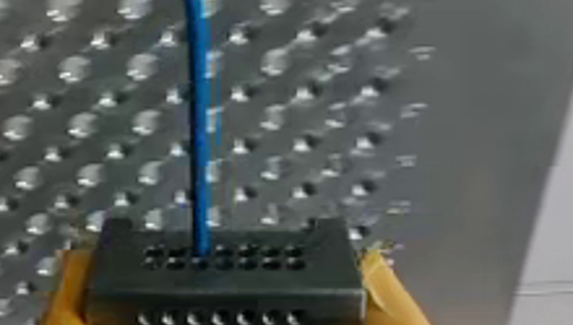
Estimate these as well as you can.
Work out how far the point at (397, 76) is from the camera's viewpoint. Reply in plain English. Maybe 24.4 centimetres.
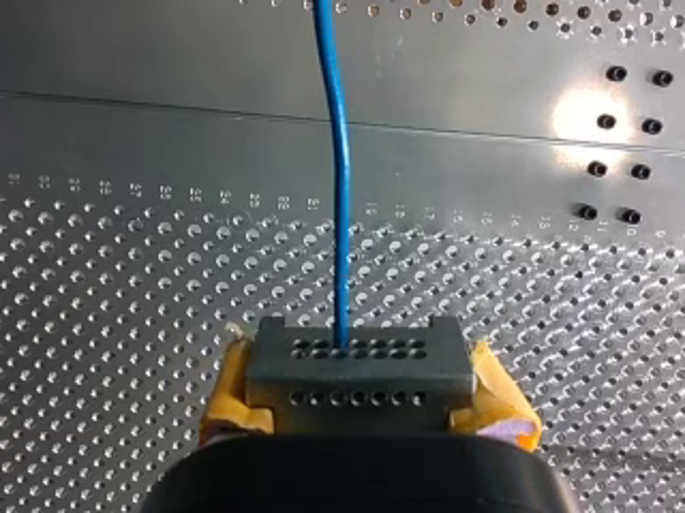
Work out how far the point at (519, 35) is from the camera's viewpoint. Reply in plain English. Maybe 41.0 centimetres.
